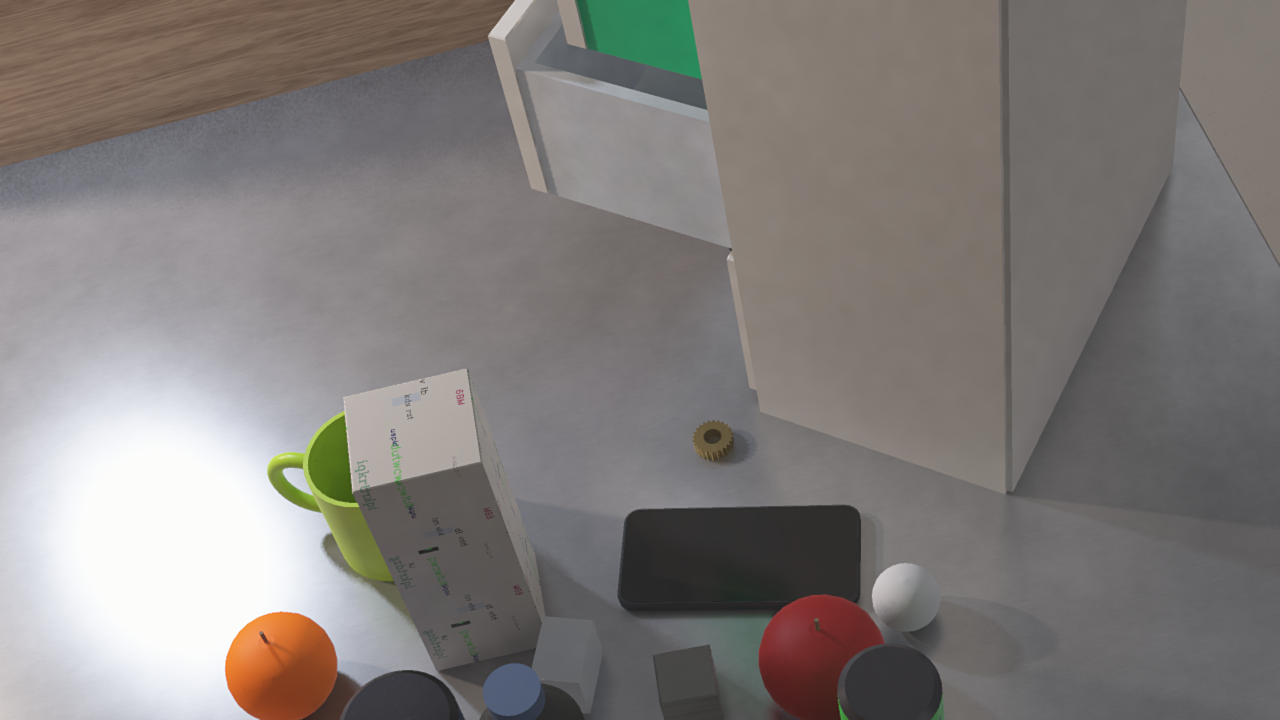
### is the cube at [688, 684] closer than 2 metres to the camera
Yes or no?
Yes

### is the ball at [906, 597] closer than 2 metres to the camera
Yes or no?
Yes

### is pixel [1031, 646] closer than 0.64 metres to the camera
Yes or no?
No

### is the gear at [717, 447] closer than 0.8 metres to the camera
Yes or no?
No

